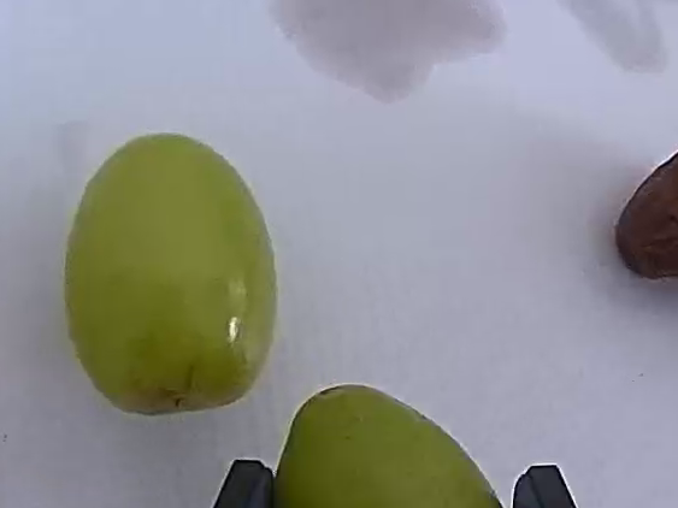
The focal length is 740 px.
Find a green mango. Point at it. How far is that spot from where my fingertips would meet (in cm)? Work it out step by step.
Where the fingertips would meet: pixel (383, 479), depth ≈ 13.1 cm
Green mango: pixel (169, 250), depth ≈ 11.6 cm
Ahead = object depth - fingertip depth = 11.6 - 13.1 = -1.5 cm
Right of the fingertips ≈ -3.4 cm
Down from the fingertips ≈ -4.0 cm
Total distance = sqrt(ahead^2 + right^2 + down^2) = sqrt((-1.5)^2 + (-3.4)^2 + (-4.0)^2) = 5.5 cm
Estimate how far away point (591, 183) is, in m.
0.178
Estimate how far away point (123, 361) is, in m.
0.114
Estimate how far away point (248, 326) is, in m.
0.121
